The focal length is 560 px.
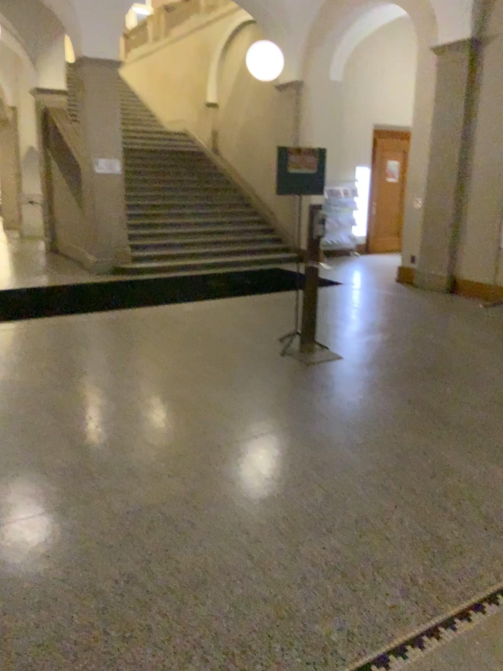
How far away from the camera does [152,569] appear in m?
2.28

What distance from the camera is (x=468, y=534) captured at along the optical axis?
2.54 metres

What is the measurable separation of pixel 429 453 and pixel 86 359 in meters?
3.06

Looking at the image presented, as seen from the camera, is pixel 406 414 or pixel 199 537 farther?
pixel 406 414

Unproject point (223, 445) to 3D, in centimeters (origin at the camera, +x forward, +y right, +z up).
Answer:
(338, -17, -71)

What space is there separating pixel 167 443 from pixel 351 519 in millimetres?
1256

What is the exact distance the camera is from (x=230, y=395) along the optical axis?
418 cm

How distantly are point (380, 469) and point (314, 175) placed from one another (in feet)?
9.27

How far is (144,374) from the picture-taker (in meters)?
4.60

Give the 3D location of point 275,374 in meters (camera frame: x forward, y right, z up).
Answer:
(4.62, 0.20, -0.39)

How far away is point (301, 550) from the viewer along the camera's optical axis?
94.9 inches

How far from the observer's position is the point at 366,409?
156 inches

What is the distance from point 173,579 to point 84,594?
0.34 m

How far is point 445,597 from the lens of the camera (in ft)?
7.06

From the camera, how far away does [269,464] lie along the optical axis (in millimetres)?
3164

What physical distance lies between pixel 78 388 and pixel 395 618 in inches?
117

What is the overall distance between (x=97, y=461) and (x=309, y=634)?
1.64 meters

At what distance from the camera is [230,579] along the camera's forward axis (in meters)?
2.23

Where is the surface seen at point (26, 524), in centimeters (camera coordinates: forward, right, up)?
(256, -103, -90)
